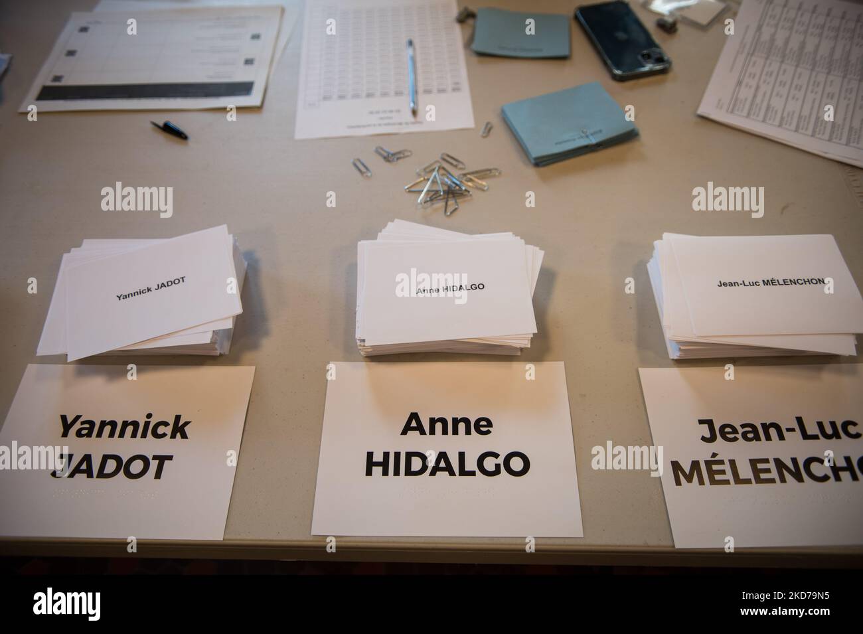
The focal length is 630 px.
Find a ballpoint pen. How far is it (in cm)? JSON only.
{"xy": [411, 77], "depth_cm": 73.3}
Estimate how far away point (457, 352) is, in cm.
54.4
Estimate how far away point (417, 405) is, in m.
0.519
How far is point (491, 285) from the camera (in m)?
0.532
